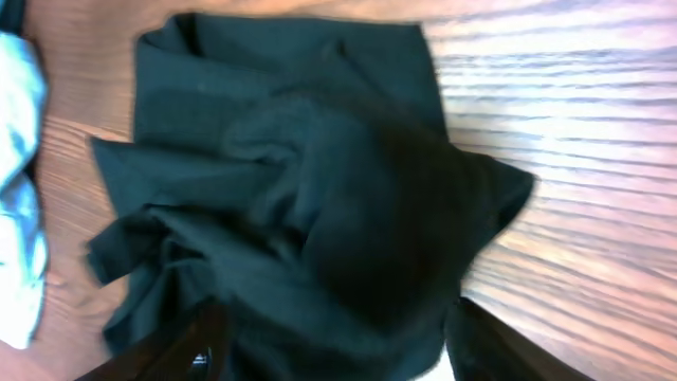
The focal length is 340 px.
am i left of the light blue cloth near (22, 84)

No.

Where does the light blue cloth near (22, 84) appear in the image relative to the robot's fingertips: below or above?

Above.

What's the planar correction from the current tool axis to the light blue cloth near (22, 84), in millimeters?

Left 287 millimeters, up 29 millimeters.

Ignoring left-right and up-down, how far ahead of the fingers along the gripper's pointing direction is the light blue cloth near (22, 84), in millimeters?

248 millimeters.

